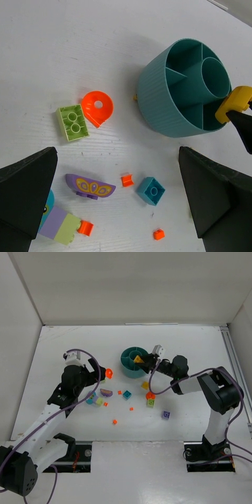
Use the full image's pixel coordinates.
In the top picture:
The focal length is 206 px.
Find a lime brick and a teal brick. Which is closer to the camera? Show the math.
Lime brick: pixel (73, 122), depth: about 27.9 cm
Teal brick: pixel (152, 191), depth: about 33.1 cm
Comparison: 27.9 < 33.1
Closer to the camera: lime brick
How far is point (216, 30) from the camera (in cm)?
53.2
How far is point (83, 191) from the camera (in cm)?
25.8
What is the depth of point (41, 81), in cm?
28.8
